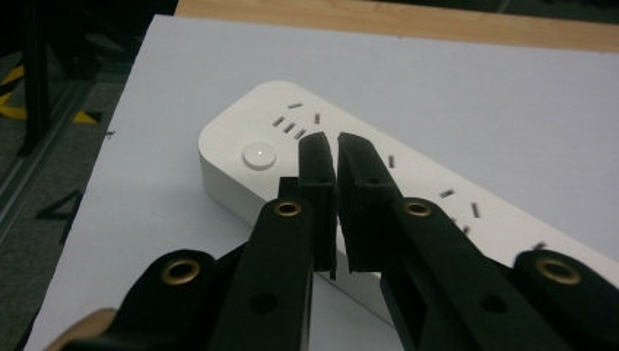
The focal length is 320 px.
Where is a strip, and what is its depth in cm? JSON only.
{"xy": [256, 123], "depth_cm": 15.3}
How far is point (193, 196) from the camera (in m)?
0.161
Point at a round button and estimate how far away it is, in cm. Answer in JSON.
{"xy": [260, 155], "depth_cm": 13.9}
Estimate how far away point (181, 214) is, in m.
0.154
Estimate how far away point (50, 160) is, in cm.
89.6
